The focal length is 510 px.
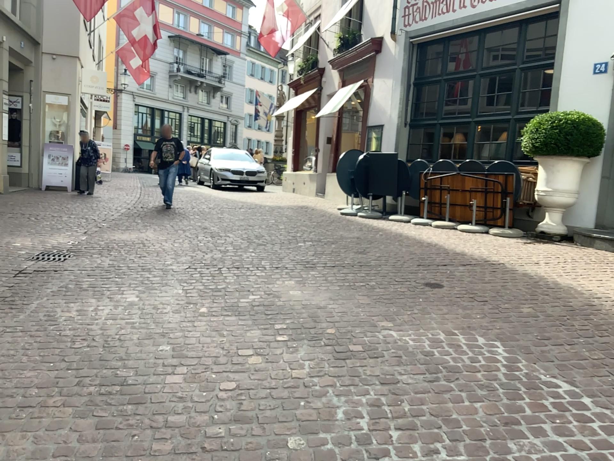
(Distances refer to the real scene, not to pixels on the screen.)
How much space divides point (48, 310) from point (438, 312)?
290 cm

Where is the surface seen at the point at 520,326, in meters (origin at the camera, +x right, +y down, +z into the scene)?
(1.52, 0.67, 3.58)

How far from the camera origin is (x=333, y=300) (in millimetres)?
4141

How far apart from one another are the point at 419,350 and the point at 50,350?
2.23 metres

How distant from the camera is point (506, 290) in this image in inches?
176

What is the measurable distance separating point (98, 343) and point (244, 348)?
0.92 metres

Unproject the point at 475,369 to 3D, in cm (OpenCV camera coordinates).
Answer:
(97, 78, 290)

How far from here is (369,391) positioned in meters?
2.65

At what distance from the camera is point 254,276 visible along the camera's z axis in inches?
189

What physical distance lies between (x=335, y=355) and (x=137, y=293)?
1.96 m

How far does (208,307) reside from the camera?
12.8ft

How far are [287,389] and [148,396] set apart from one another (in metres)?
0.70

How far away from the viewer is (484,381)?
276 cm

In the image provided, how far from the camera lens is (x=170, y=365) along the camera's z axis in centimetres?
292

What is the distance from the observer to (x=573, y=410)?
8.15 ft

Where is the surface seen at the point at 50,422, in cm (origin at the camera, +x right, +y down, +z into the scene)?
(-114, 87, 234)

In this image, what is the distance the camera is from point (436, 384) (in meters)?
2.73
